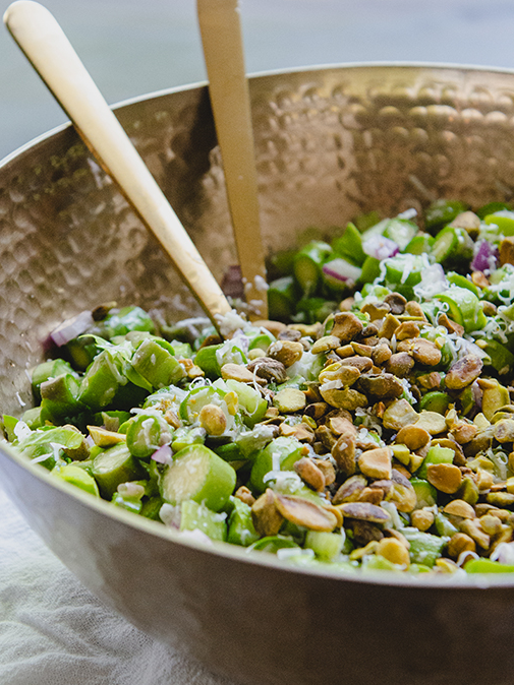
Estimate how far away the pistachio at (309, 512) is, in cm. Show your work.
Edges: (274, 498), (337, 525)
Real size across the view: about 2.2 cm
Size in the image = sqrt((337 - 274)^2 + (525 - 498)^2) = 69 px
Focal length: about 1520 px
Depth = focal length * real size / size in the image = 1520 * 2.2 / 69 = 48.5 cm
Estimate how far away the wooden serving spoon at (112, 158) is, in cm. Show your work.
Edges: (16, 1), (229, 323)
Real size across the view: about 15.5 cm
Size in the image = sqrt((229 - 16)^2 + (323 - 1)^2) = 386 px
Depth = focal length * real size / size in the image = 1520 * 15.5 / 386 = 61.0 cm
